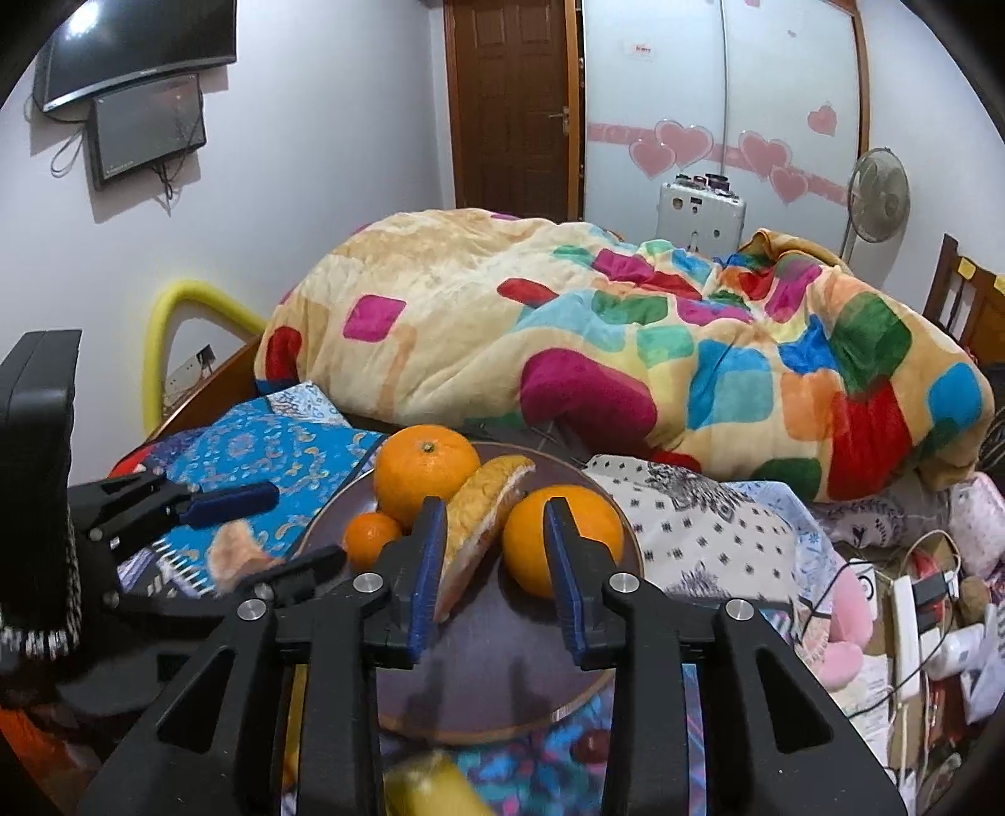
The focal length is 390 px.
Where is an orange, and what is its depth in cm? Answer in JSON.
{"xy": [427, 460], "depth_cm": 21.2}
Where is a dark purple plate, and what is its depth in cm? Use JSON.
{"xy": [497, 673], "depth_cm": 16.0}
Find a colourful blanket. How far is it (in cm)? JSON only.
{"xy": [769, 366], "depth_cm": 41.5}
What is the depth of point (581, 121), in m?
1.403
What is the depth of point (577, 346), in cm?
41.1
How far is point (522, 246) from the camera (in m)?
0.759
